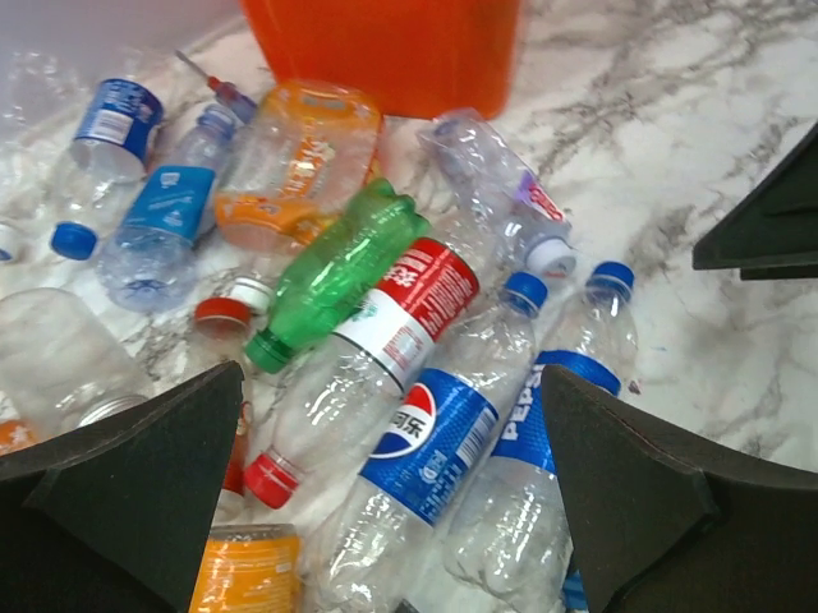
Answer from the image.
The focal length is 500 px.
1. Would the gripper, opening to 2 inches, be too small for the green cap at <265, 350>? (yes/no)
No.
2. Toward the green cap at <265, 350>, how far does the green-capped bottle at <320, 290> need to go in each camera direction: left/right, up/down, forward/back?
Left 1.5 inches; down 1.6 inches; forward 0.2 inches.
